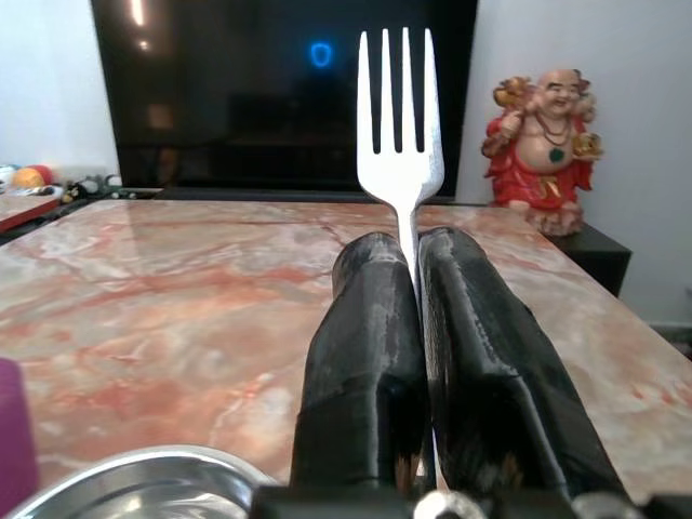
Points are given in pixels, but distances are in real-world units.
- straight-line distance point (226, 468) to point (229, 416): 11 centimetres.
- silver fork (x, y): (401, 173)
